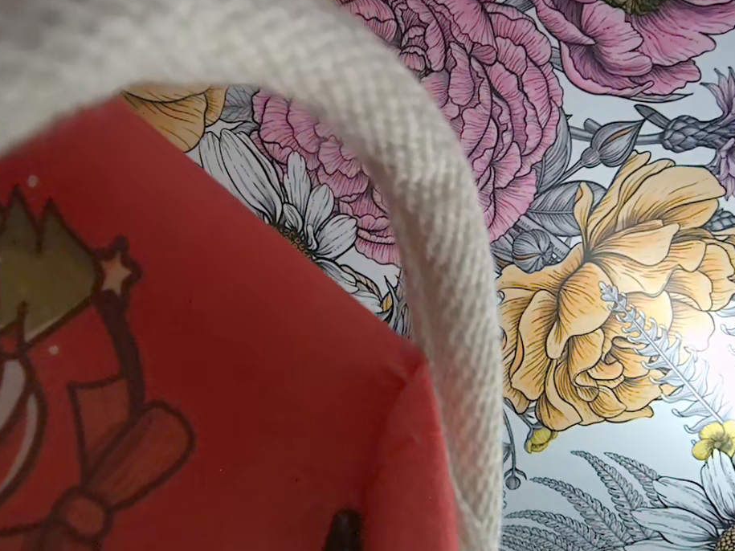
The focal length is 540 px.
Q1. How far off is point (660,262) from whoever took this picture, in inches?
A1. 26.8 inches

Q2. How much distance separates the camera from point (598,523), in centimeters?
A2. 80.6 centimeters

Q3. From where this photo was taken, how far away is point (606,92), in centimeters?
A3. 62.0 centimeters

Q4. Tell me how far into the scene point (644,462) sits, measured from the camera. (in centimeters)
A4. 77.0 centimeters

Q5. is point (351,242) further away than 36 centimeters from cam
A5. Yep

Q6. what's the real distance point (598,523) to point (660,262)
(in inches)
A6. 14.7 inches

